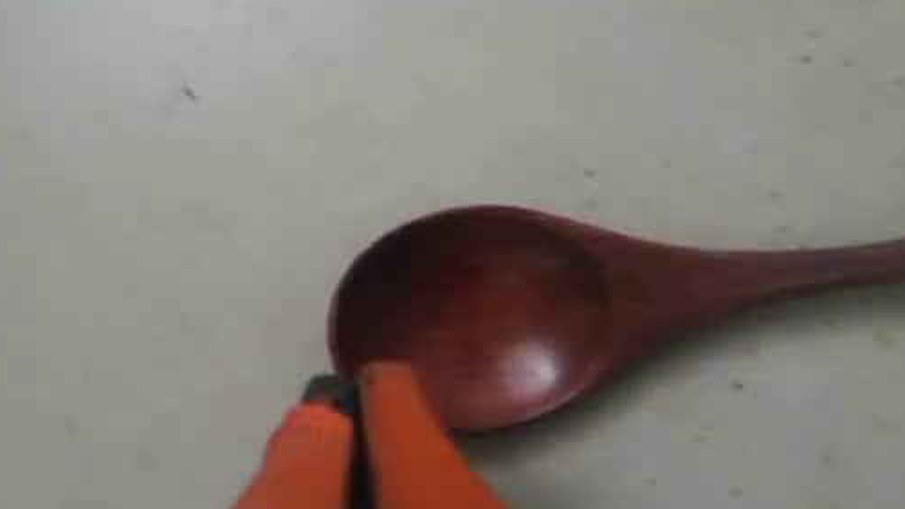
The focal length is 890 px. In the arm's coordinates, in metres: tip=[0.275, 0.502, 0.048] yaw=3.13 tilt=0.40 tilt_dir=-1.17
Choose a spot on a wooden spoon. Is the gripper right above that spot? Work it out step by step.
Wooden spoon: at (500, 307)
Going straight down, the gripper lands at: (399, 380)
Offset right in the image ≈ 0.019 m
Offset up in the image ≈ 0.015 m
Image right, in the arm's axes = (cos(yaw), sin(yaw)) = (cos(3.13), sin(3.13)) = (-1.000, 0.012)
Image up, in the arm's axes = (-sin(yaw), cos(yaw)) = (-0.012, -1.000)
Move = offset right × image right + offset up × image up = 0.019 × (-1.000, 0.012) + 0.015 × (-0.012, -1.000) = (-0.019, -0.015) m
Target = tip + move = (0.275, 0.502) + (-0.019, -0.015) = (0.256, 0.487) m
Length of the move = √((-0.019)² + (-0.015)²) = 0.024 m
Lined up (within 0.02 m)? 0.024 ≥ 0.02, so no
